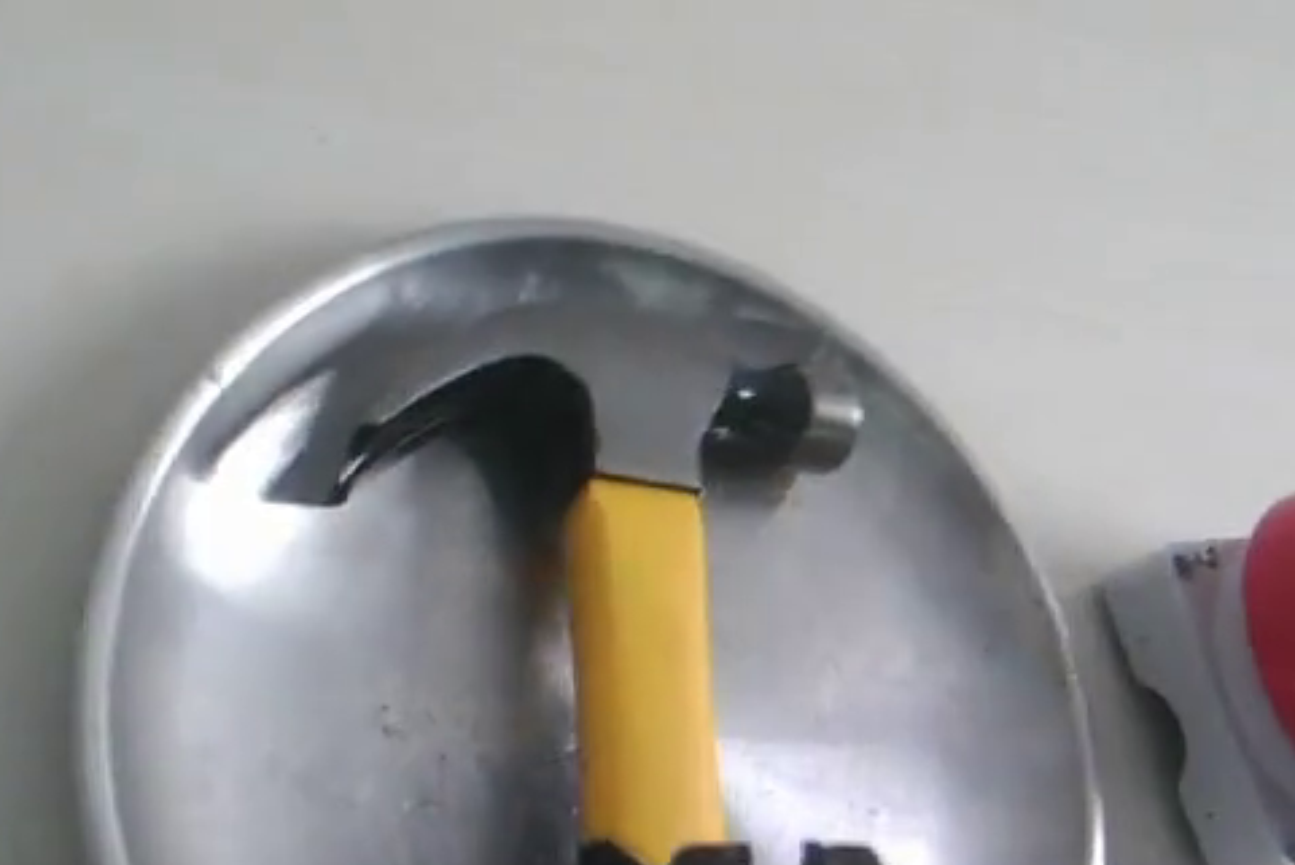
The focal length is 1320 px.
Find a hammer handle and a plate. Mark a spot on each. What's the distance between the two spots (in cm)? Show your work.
Hammer handle: at (636, 537), depth ≈ 24.0 cm
Plate: at (327, 720), depth ≈ 22.6 cm
Gap across the image ≈ 6.0 cm
Depth gap = 24.0 - 22.6 = 1.4 cm
Total distance = √(gap across the image² + depth gap²) = √(6.0² + 1.4²) = 6.2 cm
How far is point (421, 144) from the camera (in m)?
0.280
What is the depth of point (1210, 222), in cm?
43.8
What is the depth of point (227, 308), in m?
0.244
